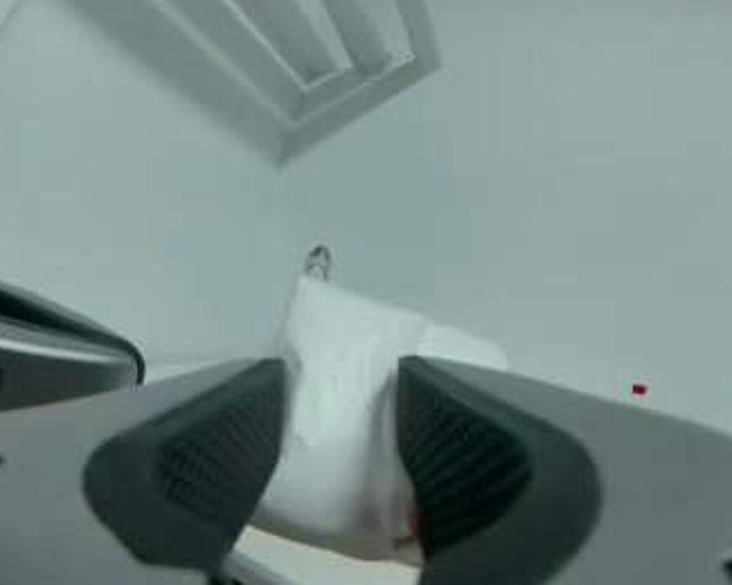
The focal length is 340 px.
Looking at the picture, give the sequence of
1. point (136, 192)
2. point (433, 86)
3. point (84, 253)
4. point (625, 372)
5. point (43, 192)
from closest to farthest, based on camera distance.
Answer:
point (43, 192) → point (84, 253) → point (136, 192) → point (625, 372) → point (433, 86)

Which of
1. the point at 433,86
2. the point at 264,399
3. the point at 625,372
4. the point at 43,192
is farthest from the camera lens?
the point at 433,86

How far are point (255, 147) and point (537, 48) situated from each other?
1.009m

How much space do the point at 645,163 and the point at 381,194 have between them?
77.7 cm

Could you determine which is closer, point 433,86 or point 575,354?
point 575,354

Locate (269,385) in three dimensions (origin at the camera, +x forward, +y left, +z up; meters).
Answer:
(0.109, 0.030, -0.031)

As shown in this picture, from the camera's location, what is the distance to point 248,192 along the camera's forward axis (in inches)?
40.66

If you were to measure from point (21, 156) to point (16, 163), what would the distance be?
16mm

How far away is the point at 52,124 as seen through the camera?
0.456 m

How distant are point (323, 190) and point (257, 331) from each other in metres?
0.519

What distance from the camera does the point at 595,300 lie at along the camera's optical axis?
80.9cm

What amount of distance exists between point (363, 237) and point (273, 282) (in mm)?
341

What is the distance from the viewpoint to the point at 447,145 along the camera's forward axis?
0.954 metres

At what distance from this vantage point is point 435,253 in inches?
37.40

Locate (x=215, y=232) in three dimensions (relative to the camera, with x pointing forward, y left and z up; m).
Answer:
(0.946, 0.449, 0.162)

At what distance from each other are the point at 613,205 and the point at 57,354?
106.7cm

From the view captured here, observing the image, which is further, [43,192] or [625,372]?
[625,372]

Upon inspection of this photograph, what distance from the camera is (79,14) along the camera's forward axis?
0.401 metres

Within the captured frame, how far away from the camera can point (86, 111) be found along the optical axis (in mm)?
509

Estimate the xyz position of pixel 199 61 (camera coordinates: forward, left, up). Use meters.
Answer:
(0.717, 0.462, 0.613)

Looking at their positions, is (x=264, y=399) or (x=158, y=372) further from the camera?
(x=158, y=372)

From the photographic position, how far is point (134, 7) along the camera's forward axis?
49.6 centimetres

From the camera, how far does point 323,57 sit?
105.2cm
